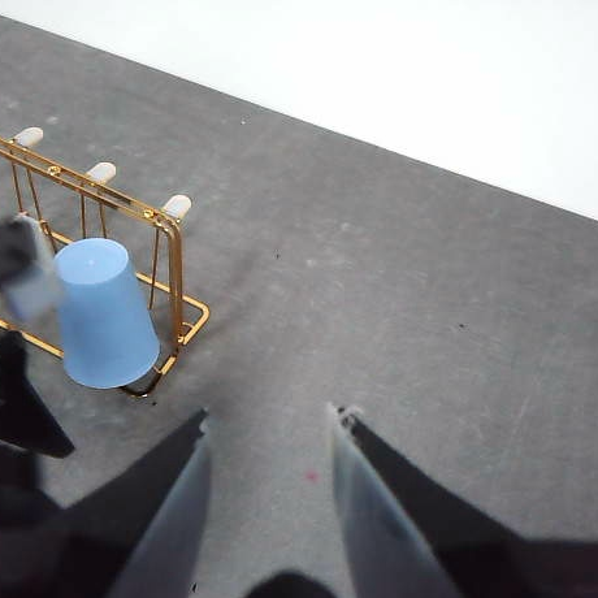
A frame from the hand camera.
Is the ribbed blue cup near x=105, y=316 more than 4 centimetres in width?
Yes.
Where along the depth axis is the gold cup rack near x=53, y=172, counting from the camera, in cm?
The gold cup rack near x=53, y=172 lies at roughly 46.6 centimetres from the camera.
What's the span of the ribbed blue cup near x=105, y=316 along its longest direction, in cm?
Judging from the image, the ribbed blue cup near x=105, y=316 is about 12.5 centimetres long.
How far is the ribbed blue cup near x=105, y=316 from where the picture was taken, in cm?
The depth of the ribbed blue cup near x=105, y=316 is 44.9 centimetres.
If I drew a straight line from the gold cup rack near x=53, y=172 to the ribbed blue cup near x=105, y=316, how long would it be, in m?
distance from the gold cup rack near x=53, y=172 to the ribbed blue cup near x=105, y=316 is roughly 0.124 metres
